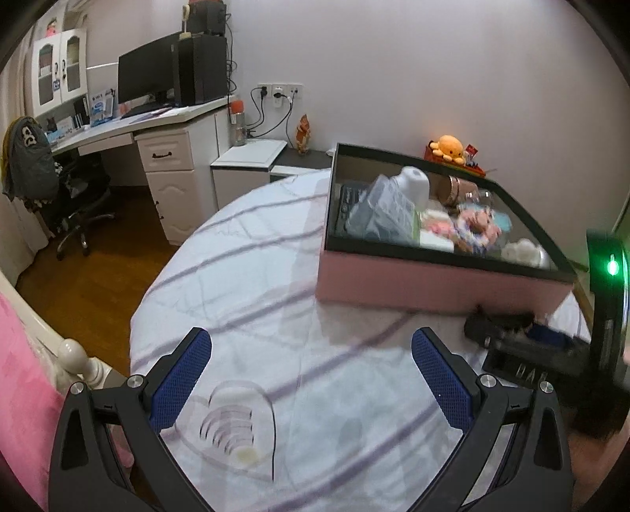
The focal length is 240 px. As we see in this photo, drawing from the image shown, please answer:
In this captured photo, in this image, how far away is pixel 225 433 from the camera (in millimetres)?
110

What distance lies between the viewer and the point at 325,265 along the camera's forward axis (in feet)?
0.519

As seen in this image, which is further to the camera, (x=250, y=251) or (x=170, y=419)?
(x=250, y=251)

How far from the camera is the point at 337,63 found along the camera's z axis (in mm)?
949

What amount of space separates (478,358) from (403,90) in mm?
1345

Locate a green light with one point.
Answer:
[613,266]

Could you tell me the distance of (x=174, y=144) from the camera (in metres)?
0.819

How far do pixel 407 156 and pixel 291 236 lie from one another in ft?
0.719

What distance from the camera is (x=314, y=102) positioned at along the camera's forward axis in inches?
44.15

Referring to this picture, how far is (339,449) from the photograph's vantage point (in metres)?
0.109

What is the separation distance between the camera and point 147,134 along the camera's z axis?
77.6cm

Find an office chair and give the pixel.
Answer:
(75, 197)

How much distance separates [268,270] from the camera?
0.208 meters

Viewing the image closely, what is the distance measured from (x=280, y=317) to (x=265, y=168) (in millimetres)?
991

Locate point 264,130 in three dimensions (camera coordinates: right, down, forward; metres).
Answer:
(-0.258, -0.752, 1.257)

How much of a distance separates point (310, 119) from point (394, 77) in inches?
20.96

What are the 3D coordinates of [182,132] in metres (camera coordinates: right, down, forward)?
(-0.510, -0.510, 0.784)

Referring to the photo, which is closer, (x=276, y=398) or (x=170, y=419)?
(x=170, y=419)

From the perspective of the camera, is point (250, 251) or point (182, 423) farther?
point (250, 251)
